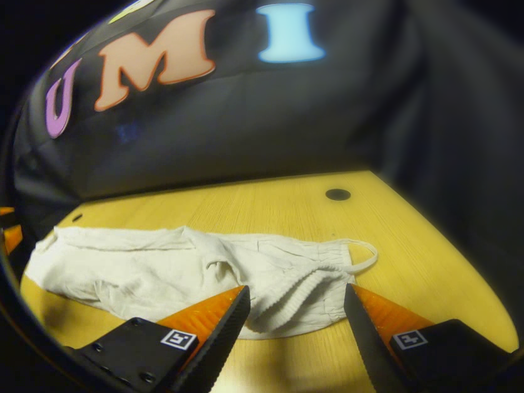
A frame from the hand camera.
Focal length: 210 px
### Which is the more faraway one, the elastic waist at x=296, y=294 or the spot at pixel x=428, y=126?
the spot at pixel x=428, y=126

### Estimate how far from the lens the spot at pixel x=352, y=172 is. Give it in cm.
54.6 cm

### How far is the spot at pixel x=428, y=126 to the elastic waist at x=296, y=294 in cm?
71.2 cm

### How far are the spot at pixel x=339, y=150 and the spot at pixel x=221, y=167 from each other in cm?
34.3 cm

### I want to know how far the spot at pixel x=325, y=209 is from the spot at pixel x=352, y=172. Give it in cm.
25.8 cm

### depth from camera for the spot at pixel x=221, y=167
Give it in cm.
56.8 cm

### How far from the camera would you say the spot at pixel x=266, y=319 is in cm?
14.4 cm

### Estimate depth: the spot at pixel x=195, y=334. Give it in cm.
7.3 cm

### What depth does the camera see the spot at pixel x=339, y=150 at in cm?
53.5 cm

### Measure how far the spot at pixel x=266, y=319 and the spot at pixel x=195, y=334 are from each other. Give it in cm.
9.2 cm

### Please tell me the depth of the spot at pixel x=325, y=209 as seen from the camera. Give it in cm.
36.2 cm

